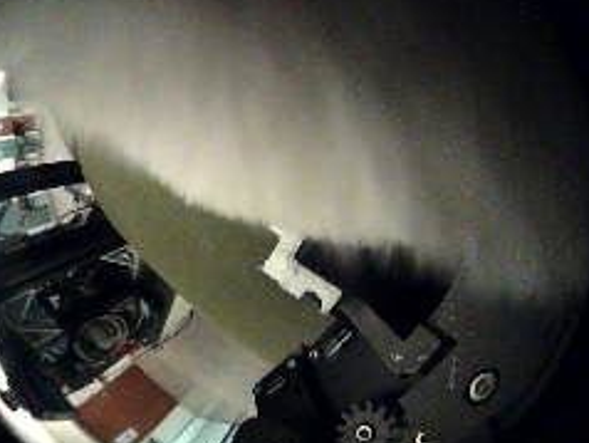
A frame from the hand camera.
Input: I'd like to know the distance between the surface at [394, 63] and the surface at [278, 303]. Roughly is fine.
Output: around 6 in
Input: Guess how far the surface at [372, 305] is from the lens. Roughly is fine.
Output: around 4 in
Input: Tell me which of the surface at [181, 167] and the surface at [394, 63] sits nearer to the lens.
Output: the surface at [394, 63]
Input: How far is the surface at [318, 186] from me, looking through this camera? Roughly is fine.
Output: around 4 in
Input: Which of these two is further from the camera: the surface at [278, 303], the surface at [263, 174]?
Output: the surface at [278, 303]
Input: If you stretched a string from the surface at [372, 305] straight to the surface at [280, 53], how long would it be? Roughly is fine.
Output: around 6 in
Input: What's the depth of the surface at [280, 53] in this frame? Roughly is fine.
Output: around 3 in
